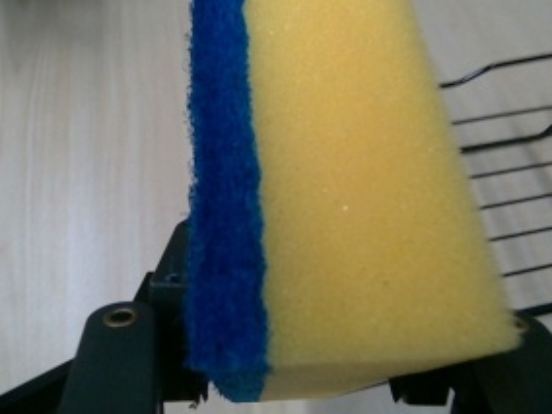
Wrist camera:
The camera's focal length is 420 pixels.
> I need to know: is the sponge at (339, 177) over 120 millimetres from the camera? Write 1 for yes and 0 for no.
0
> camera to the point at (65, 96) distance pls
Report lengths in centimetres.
28.6 centimetres or so.
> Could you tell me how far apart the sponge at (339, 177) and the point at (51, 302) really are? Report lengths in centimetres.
Close to 21.4 centimetres.
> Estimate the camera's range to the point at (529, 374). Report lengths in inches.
Close to 2.5 inches.
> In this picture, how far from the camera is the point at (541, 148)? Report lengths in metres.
The point at (541, 148) sits about 0.286 metres away.
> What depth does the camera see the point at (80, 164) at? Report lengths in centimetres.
That's 26.1 centimetres.
